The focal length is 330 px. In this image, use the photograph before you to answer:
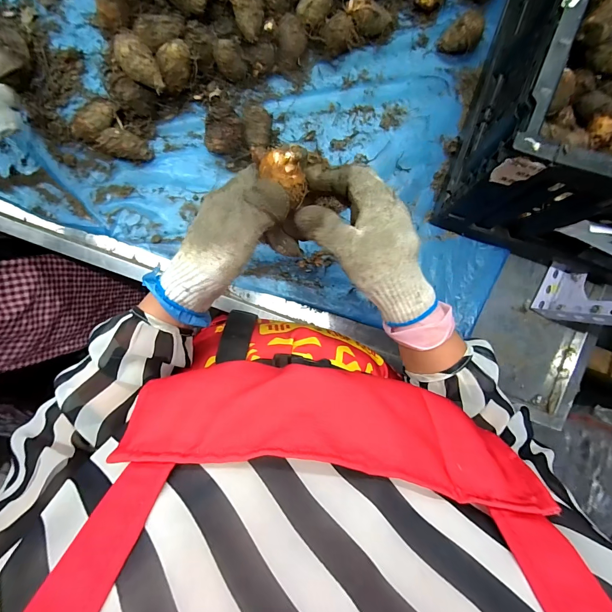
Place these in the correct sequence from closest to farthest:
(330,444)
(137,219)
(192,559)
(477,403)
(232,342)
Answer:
(192,559)
(330,444)
(477,403)
(232,342)
(137,219)

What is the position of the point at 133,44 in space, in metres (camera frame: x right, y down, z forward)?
(-0.198, -0.301, 0.382)

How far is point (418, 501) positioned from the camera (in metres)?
0.176

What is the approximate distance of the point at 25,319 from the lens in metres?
0.454

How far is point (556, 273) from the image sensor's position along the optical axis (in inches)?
19.56

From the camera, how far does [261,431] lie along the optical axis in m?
0.191

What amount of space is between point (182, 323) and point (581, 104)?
54.2 cm

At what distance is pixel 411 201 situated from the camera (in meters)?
0.485

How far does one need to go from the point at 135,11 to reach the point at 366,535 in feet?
1.936

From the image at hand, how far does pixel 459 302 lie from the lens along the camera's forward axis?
0.492 metres

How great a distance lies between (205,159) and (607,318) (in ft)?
1.790

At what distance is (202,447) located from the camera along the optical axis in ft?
0.599

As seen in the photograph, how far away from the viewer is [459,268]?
49.5 centimetres

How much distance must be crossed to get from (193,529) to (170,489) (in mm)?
24

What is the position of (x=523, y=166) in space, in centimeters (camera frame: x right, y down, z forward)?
(18.1, -11.6, 28.0)

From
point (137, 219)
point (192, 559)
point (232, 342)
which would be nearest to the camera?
point (192, 559)

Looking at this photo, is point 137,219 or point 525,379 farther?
point 525,379

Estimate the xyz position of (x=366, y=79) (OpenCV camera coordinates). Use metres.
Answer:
(0.086, -0.320, 0.475)

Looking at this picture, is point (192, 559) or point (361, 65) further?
point (361, 65)

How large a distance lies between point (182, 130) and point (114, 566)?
18.88 inches

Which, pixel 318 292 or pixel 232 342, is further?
pixel 318 292

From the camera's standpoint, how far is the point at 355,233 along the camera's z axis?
281 mm

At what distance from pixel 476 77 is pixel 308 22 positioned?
24.8 cm
